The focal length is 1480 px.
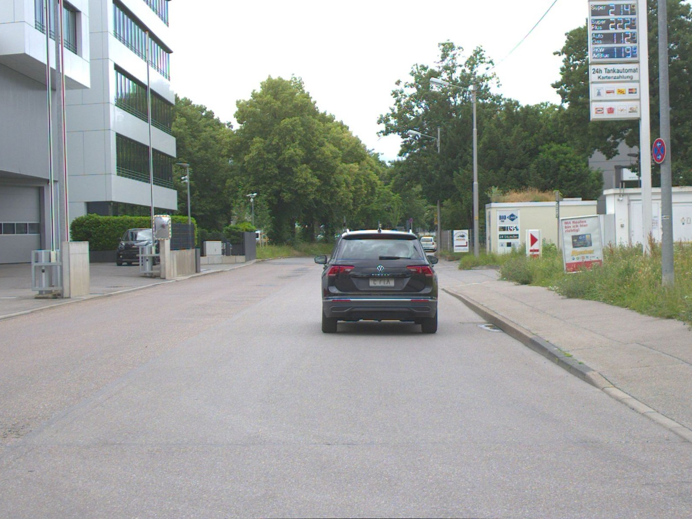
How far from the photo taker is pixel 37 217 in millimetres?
67755

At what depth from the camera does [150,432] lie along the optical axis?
37.0 ft

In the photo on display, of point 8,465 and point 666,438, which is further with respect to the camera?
point 666,438

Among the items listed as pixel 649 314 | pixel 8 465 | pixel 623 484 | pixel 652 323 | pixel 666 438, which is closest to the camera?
pixel 623 484

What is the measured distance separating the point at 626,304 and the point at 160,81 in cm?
3344

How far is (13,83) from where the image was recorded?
192ft

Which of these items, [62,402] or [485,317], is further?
[485,317]

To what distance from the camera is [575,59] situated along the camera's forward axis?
73403 mm

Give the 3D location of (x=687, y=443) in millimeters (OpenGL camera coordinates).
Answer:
(2454, -1316, -10612)

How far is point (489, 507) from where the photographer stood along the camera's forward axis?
814 centimetres

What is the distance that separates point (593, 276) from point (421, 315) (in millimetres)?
10008

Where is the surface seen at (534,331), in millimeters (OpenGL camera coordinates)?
(2721, -1044, -21403)

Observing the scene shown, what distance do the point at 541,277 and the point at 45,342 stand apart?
19803mm

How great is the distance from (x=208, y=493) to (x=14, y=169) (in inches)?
2054

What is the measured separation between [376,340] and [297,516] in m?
13.2

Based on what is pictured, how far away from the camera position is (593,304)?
2714 cm

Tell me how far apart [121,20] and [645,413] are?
65.2 metres

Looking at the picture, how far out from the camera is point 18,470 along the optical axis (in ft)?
31.8

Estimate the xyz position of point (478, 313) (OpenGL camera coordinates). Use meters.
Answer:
(2.57, -1.04, -28.68)

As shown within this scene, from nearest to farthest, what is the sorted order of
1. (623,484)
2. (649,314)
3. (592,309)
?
(623,484) < (649,314) < (592,309)

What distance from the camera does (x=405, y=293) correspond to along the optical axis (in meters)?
22.0

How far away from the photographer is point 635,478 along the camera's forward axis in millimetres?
9169

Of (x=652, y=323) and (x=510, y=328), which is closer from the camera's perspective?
(x=652, y=323)
